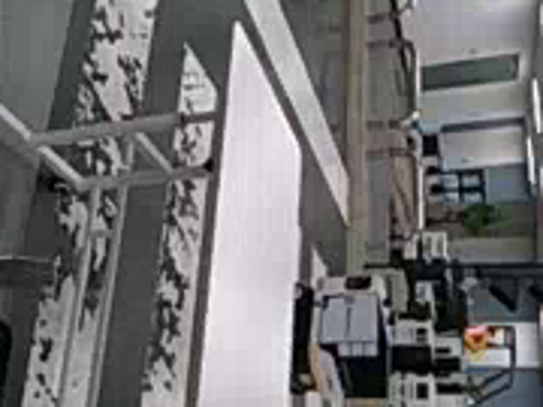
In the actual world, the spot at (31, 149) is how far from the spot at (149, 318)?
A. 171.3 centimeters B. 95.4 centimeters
B. 95.4 centimeters
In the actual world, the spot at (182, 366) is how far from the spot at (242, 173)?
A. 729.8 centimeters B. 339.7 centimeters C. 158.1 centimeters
C. 158.1 centimeters
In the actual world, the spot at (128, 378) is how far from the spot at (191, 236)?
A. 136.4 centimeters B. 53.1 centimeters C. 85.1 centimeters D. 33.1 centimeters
C. 85.1 centimeters
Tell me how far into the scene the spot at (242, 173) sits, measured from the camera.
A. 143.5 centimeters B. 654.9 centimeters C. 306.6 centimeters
A. 143.5 centimeters
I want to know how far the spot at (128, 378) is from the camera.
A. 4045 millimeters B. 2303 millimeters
B. 2303 millimeters
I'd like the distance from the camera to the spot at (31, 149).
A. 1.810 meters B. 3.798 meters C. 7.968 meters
A. 1.810 meters
